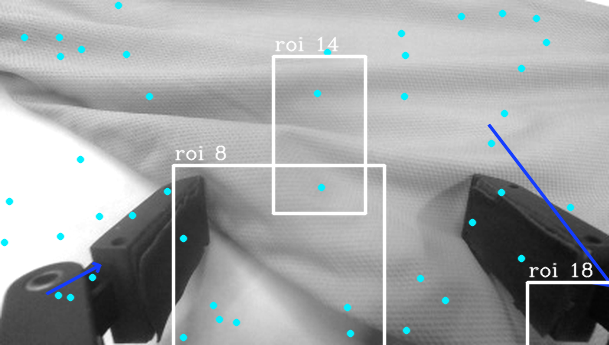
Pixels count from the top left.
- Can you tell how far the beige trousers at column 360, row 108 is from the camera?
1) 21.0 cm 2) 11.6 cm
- 2
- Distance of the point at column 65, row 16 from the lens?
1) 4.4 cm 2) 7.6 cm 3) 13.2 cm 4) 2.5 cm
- 3
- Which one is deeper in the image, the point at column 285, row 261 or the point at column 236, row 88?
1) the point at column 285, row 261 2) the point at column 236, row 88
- 2
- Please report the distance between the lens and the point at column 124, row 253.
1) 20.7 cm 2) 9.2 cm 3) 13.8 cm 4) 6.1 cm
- 4
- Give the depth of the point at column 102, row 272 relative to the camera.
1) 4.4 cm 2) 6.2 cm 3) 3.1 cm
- 2
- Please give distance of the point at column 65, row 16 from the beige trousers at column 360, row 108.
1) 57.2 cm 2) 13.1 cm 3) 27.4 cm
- 2
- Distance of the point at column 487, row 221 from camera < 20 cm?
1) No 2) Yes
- 2
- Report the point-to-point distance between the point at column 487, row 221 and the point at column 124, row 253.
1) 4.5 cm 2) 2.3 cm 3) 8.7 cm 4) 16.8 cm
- 3
